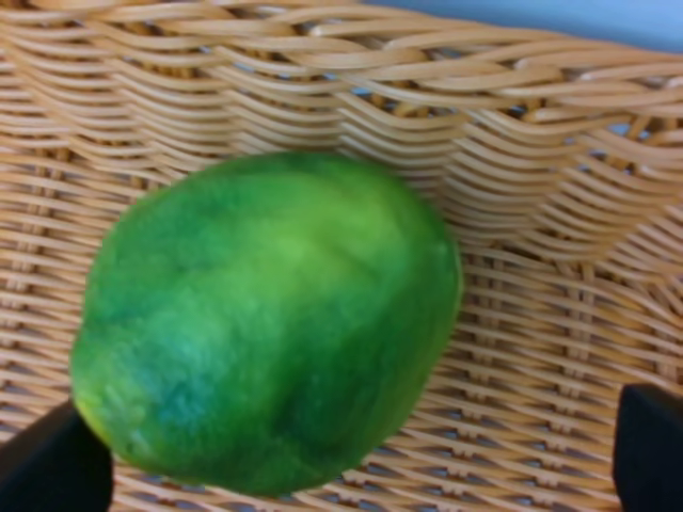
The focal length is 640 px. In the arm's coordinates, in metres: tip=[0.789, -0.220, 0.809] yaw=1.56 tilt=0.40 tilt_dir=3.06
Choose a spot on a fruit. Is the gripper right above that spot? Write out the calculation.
Fruit: at (267, 319)
Going straight down, the gripper lands at: (365, 425)
Offset right in the image ≈ -0.016 m
Offset up in the image ≈ 0.021 m
Image right, in the arm's axes = (cos(yaw), sin(yaw)) = (cos(1.56), sin(1.56)) = (0.011, 1.000)
Image up, in the arm's axes = (-sin(yaw), cos(yaw)) = (-1.000, 0.011)
Move = offset right × image right + offset up × image up = -0.016 × (0.011, 1.000) + 0.021 × (-1.000, 0.011) = (-0.021, -0.016) m
New position = tip + move = (0.789, -0.220) + (-0.021, -0.016) = (0.768, -0.236) m
Length of the move = √((-0.021)² + (-0.016)²) = 0.026 m
Lined up (within 0.02 m)? 0.026 ≥ 0.02, so no
